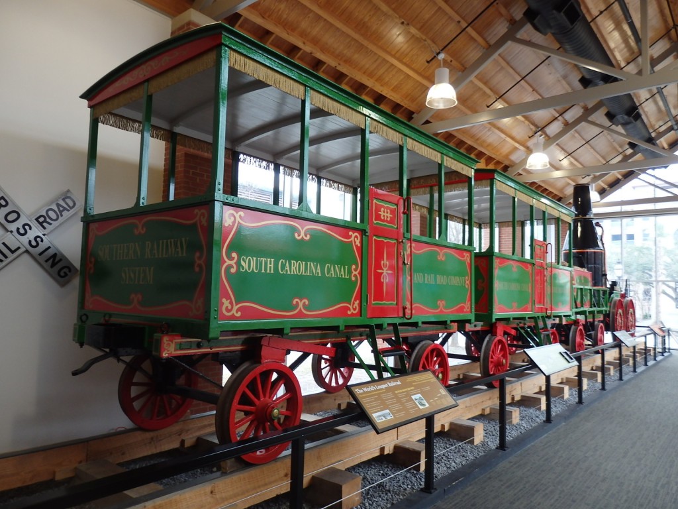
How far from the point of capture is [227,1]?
514cm

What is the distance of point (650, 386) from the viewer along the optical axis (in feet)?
26.4

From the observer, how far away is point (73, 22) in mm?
4539

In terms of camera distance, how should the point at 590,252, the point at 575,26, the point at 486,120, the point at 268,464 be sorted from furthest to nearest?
the point at 590,252, the point at 486,120, the point at 575,26, the point at 268,464

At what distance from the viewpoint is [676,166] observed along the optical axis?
53.3 feet

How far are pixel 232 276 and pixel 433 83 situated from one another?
22.5 ft

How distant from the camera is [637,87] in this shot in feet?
25.1

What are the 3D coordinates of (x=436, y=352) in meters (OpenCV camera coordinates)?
(1.08, 1.09, 5.25)

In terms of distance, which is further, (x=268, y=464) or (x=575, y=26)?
(x=575, y=26)

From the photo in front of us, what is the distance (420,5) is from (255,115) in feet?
14.0

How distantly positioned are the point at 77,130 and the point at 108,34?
1.06m

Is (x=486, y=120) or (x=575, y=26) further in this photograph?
(x=486, y=120)

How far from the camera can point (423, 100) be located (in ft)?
29.0

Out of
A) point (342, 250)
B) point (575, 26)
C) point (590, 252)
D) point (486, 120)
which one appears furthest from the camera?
point (590, 252)

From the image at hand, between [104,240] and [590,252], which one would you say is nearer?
[104,240]

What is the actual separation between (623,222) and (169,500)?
18898 mm

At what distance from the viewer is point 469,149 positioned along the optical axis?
11.4 m

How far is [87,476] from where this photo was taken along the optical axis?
3.34 metres

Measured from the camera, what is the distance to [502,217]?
30.3 feet

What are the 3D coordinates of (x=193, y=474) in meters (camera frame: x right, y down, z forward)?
(-1.18, 1.78, 3.85)

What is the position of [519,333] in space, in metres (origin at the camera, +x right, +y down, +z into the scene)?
(2.84, 1.23, 7.44)

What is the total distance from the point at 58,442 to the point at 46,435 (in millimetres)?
221

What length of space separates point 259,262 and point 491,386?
435 centimetres
